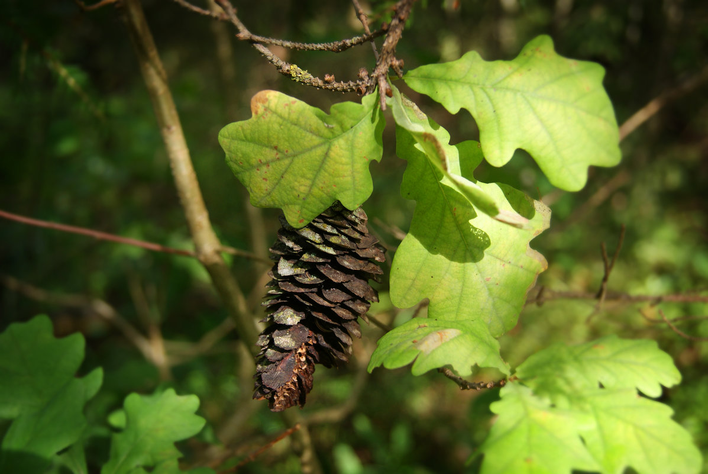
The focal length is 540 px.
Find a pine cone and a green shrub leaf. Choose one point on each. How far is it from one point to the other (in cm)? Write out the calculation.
Pine cone: pixel (314, 302), depth ≈ 23.4 cm
Green shrub leaf: pixel (464, 241), depth ≈ 23.5 cm
Gap in the image plane ≈ 7.0 cm
Depth gap = 23.5 − 23.4 = 0.1 cm
Straight-line distance = √(gap in the image plane² + depth gap²) = √(7.0² + 0.1²) = 7.0 cm
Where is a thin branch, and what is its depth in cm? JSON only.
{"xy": [313, 45], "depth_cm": 21.8}
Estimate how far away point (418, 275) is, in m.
0.236
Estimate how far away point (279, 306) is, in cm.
23.7
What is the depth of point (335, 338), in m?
0.237
